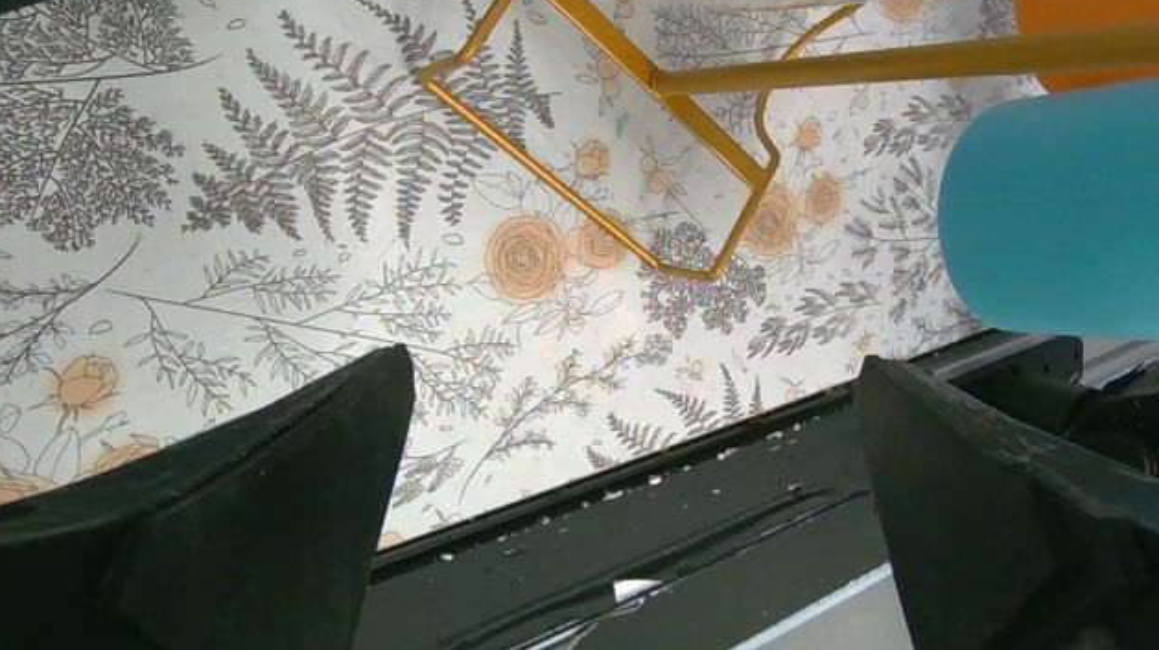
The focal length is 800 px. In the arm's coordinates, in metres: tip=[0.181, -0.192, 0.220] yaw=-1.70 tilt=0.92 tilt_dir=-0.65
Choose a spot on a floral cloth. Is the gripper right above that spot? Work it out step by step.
Floral cloth: pixel (185, 208)
Going straight down, the gripper lands at: (357, 276)
Error right in the picture ≈ -0.061 m
Error up in the picture ≈ 0.028 m
Picture right, in the arm's axes = (cos(yaw), sin(yaw)) = (cos(-1.70), sin(-1.70)) = (-0.129, -0.992)
Picture up, in the arm's axes = (-sin(yaw), cos(yaw)) = (0.992, -0.129)
Move = error right * picture right + error up * picture up = -0.061 * (-0.129, -0.992) + 0.028 * (0.992, -0.129) = (0.036, 0.057) m
Target = tip + move = (0.181, -0.192) + (0.036, 0.057) = (0.217, -0.135) m
Distance to move = sqrt(0.036^2 + 0.057^2) = 0.067 m
Lined up (within 0.02 m)? 0.067 >= 0.02, so no
